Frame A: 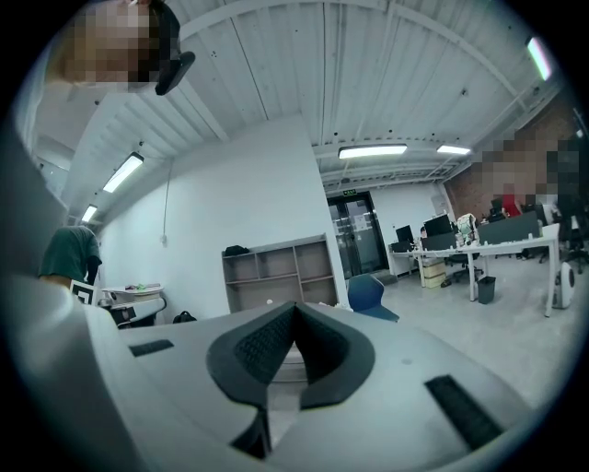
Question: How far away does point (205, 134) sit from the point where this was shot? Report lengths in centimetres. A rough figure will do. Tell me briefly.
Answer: Close to 142 centimetres.

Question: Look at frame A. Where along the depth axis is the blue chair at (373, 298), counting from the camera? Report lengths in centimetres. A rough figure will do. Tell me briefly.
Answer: The depth is 139 centimetres.

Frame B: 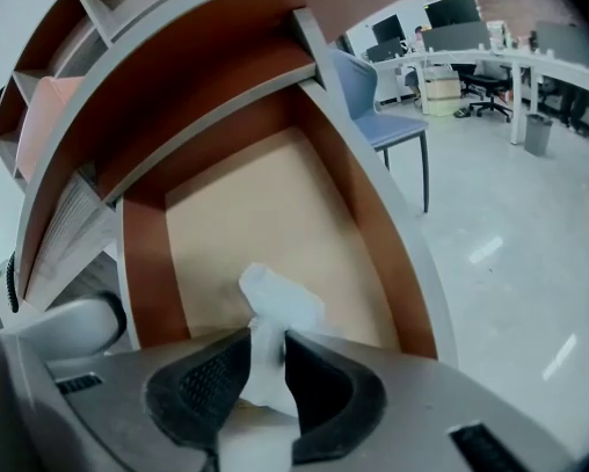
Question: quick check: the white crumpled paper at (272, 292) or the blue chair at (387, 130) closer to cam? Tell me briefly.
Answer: The white crumpled paper, I think.

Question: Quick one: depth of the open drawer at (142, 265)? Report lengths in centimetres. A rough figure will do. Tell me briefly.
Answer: About 11 centimetres from the camera.

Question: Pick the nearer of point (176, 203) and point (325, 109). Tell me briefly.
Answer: point (325, 109)

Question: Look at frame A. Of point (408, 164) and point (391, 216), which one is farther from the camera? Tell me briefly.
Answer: Probably point (391, 216).

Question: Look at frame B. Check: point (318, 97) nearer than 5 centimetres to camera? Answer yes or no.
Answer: No.

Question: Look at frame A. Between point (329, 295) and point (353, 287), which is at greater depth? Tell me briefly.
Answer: Point (353, 287) is more distant.

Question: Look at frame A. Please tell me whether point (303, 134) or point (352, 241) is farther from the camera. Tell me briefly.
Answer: My answer is point (352, 241).

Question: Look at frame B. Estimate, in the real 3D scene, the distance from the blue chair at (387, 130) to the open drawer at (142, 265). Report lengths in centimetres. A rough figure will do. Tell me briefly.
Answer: That's roughly 84 centimetres.

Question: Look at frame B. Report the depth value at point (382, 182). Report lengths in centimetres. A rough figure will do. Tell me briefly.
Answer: Approximately 8 centimetres.

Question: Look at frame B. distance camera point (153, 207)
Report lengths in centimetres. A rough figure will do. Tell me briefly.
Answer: The camera is 15 centimetres from point (153, 207).

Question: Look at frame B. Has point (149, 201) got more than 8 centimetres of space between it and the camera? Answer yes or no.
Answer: Yes.

